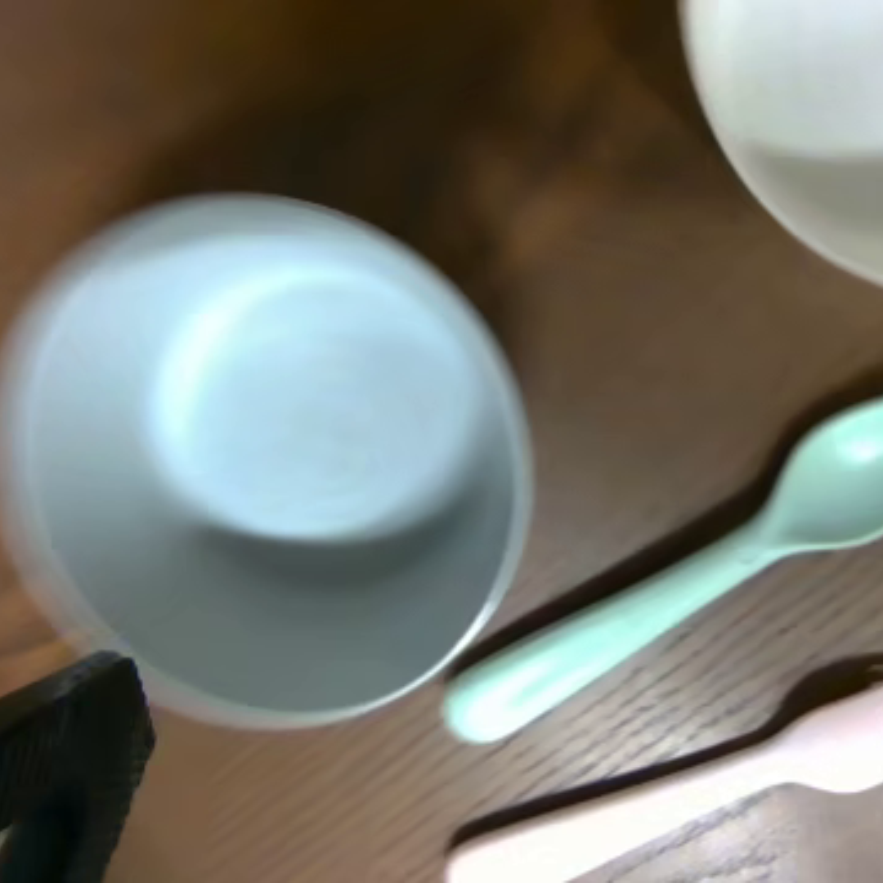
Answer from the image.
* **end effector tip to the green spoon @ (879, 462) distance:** 14.6 cm
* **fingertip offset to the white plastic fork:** 8.7 cm right; 10.0 cm down; 9.4 cm forward
